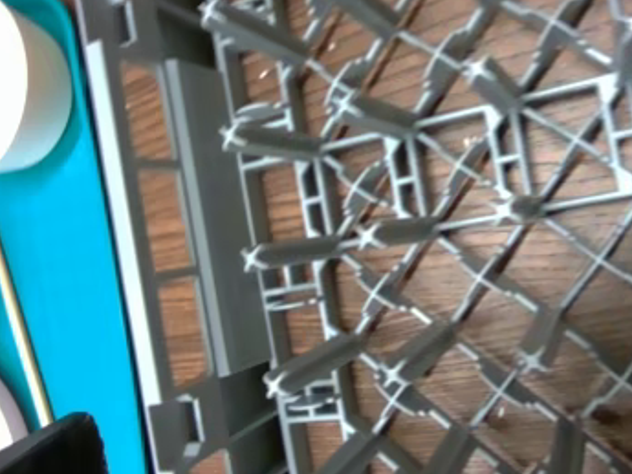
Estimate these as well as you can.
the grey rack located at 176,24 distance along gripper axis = 25.6 cm
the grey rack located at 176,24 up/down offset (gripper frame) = 4.0 cm up
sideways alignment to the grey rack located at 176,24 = 11.1 cm left
